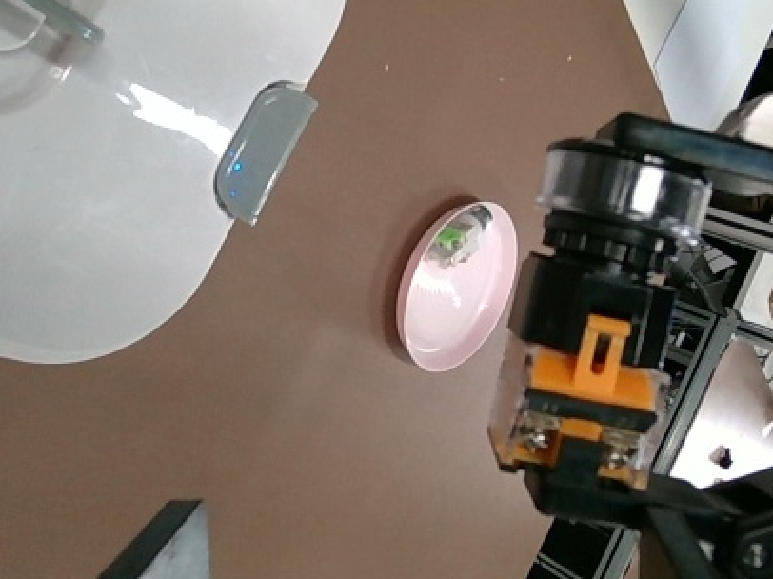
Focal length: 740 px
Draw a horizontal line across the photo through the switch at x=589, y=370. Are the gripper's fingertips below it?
Yes.

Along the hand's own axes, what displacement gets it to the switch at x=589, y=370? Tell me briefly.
3.5 cm right, 4.1 cm up and 0.6 cm back to get there.

